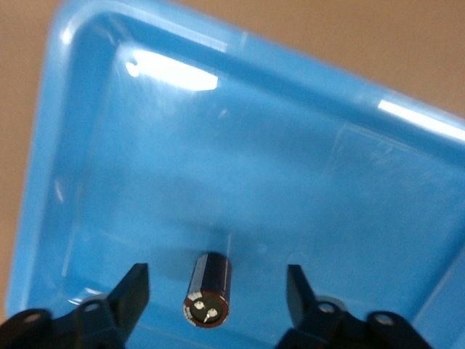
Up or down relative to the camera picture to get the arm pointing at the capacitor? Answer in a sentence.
To point right at the capacitor, the image-frame shift for the gripper is down.
